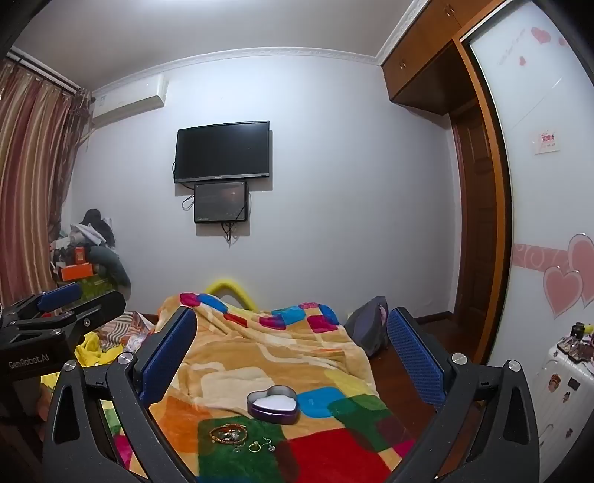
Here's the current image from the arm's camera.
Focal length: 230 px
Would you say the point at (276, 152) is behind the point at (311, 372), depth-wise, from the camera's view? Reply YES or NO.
YES
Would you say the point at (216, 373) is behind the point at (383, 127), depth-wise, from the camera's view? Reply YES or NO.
NO
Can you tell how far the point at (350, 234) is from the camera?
1.70 m
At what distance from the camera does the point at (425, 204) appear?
1.73 m
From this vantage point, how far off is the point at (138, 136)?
1.52 m
